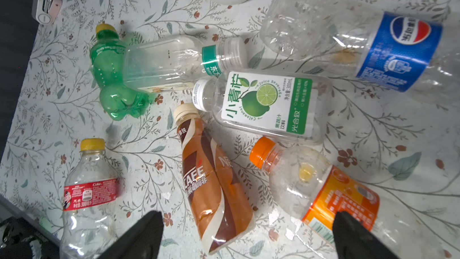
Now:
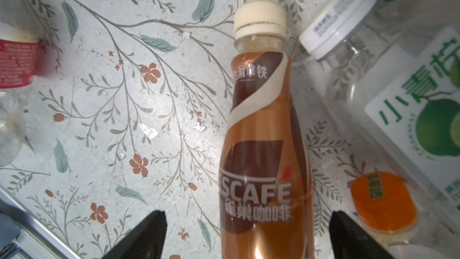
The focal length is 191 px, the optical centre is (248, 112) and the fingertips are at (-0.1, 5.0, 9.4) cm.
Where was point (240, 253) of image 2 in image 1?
[194, 211]
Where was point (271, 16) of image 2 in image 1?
[186, 108]
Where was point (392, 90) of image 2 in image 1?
[225, 104]
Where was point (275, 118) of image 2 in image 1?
[193, 143]
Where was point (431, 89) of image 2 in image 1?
[239, 94]
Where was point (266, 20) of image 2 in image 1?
[184, 110]
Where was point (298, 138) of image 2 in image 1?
[207, 147]
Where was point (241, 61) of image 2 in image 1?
[179, 129]
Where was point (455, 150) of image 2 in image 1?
[266, 108]
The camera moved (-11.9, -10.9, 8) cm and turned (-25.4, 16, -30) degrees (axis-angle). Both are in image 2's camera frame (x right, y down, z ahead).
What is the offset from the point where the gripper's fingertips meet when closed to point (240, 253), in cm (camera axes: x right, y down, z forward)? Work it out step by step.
Same point in image 1: (194, 211)
Lens distortion: small
Without the rotation = (194, 211) rotated by (25.4, -16, 30) degrees = (114, 73)
Parallax in y = 73 - 253 = -180 px
Pixels from centre = 73 - 112 = -39 px
Depth = (focal length × move down - pixels from centre × move ahead) / parallax = (191 × (-10.9) - (-39) × 8) / (-180) = (-2081.9 - (-312)) / (-180) = -1769.9 / (-180) = 9.8 cm
Right of the camera ≈ -0.4 cm
Down from the camera ≈ 6.8 cm
From the fingertips = (right, down, depth) - fingertips = (-0.4, 6.8, 9.8) - (-0.1, 5.0, 9.4) = (-0.3, 1.8, 0.4) cm
Between the fingers? maybe
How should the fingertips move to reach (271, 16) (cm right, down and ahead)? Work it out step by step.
Same point in image 1: (186, 108)
Lens distortion: small
Without the rotation = (186, 108) rotated by (25.4, -16, 30) degrees = (145, -49)
Parallax in x = 145 - 271 = -126 px
Pixels from centre = 145 - 248 = -103 px
Depth = (focal length × move right - pixels from centre × move ahead) / parallax = (191 × (-11.9) - (-103) × 8) / (-126) = (-2272.9 - (-824)) / (-126) = -1448.9 / (-126) = 11.5 cm
Right of the camera ≈ 1.4 cm
Down from the camera ≈ -5.4 cm
From the fingertips = (right, down, depth) - fingertips = (1.4, -5.4, 11.5) - (-0.1, 5.0, 9.4) = (1.5, -10.4, 2.1) cm
Between the fingers? no
